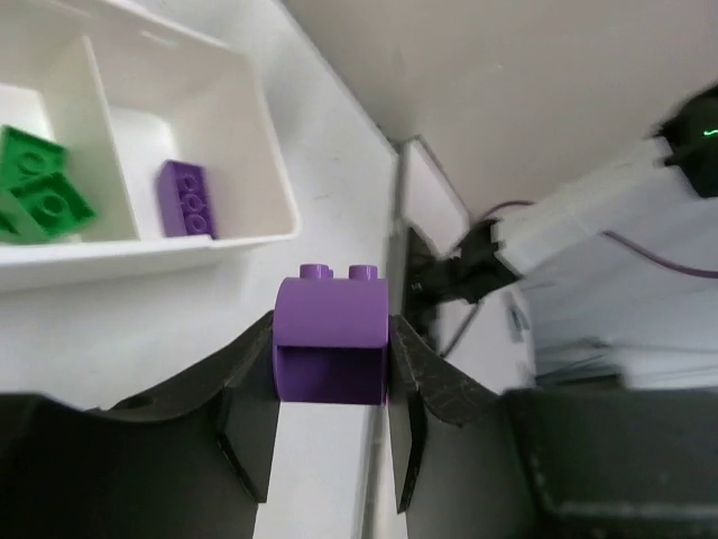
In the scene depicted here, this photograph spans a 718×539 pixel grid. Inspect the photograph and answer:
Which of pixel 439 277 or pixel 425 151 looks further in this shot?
pixel 425 151

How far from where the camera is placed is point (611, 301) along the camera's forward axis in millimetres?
1238

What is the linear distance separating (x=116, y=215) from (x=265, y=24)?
376 mm

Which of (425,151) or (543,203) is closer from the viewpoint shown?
(543,203)

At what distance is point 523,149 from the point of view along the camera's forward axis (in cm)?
79.2

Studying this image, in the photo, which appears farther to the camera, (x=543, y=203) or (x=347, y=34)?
(x=347, y=34)

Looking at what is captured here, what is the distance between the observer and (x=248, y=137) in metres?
0.332

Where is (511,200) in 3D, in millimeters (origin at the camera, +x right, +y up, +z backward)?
(324, 148, -888)

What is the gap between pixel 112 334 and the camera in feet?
0.911

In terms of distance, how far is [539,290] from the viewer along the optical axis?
121.4 cm

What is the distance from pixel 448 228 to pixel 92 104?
2.142ft

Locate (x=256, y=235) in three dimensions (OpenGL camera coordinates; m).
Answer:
(-0.071, 0.029, -0.331)

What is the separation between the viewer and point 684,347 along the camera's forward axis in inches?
86.12

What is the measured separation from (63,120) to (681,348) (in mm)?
2718

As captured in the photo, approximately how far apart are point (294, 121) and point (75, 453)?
1.662 ft

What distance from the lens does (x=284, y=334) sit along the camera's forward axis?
0.124 metres

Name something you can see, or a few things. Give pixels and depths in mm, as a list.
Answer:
- purple arched lego [332,337]: 122 mm

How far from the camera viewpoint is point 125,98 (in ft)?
1.044
